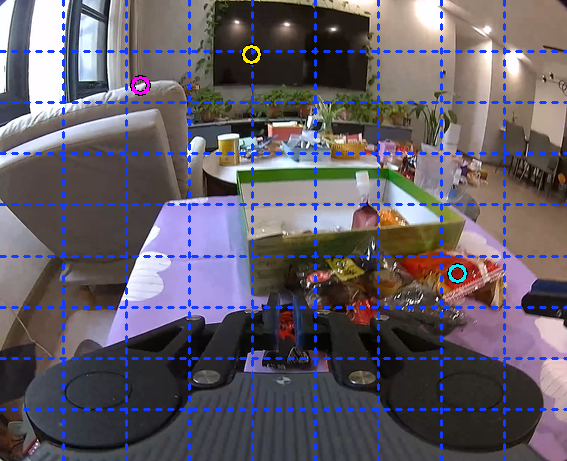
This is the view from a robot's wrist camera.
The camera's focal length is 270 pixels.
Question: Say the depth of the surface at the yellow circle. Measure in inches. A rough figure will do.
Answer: I'd say 81in.

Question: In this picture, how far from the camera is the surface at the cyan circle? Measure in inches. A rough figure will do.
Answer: The depth is 8in.

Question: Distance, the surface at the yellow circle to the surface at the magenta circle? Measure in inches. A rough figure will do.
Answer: 81in

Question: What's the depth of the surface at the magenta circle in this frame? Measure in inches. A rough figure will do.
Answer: Depth: 20in.

